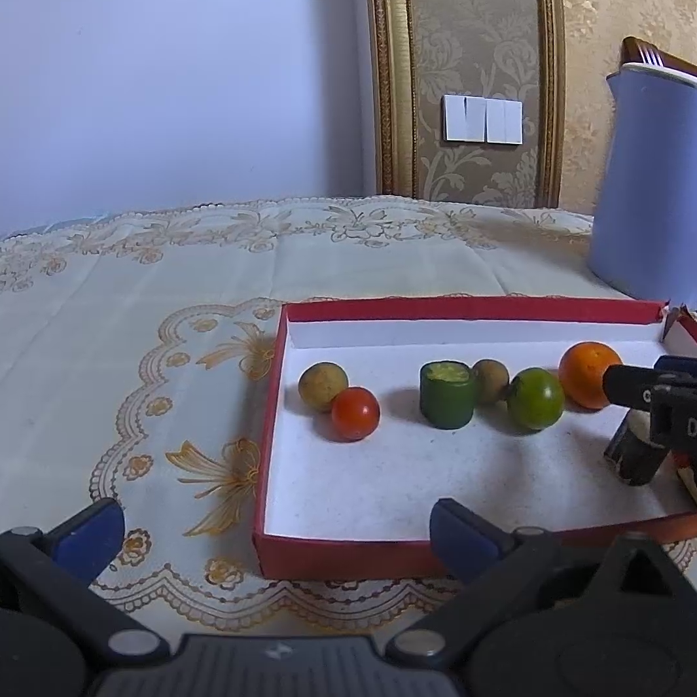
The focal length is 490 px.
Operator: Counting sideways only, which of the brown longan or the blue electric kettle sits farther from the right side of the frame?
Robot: the brown longan
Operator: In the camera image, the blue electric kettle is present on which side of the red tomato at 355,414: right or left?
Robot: right
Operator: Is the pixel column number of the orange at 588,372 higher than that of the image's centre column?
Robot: yes
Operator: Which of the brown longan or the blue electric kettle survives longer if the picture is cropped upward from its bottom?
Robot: the blue electric kettle
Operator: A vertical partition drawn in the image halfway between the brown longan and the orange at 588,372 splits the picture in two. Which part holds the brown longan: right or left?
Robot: left
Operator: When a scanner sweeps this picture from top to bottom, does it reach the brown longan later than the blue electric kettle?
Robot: yes
